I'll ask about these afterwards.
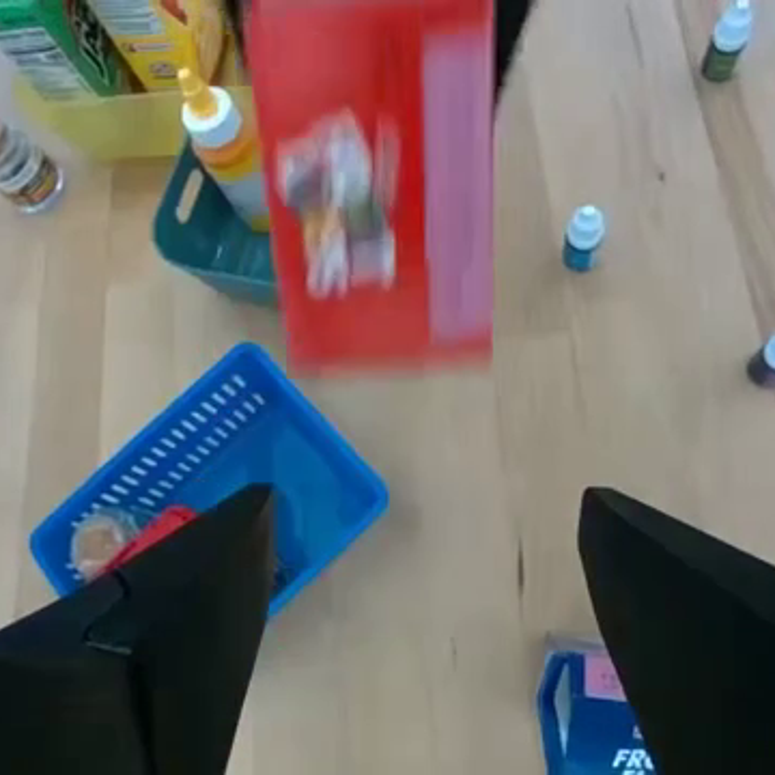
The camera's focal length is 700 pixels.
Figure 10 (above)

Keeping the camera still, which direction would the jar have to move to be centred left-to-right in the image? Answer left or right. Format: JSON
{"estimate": "right"}
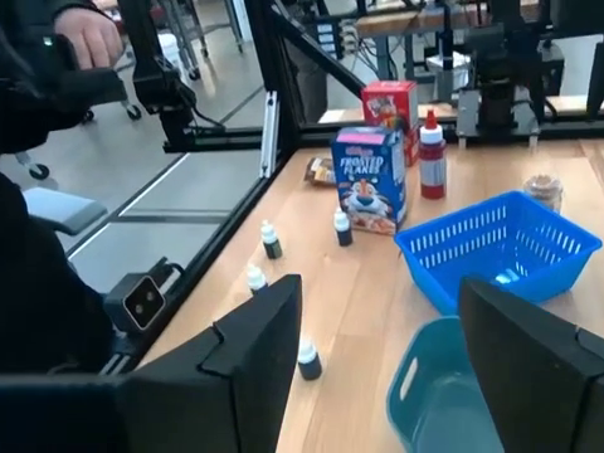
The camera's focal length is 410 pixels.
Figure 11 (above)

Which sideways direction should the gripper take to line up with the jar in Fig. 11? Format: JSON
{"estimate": "right"}
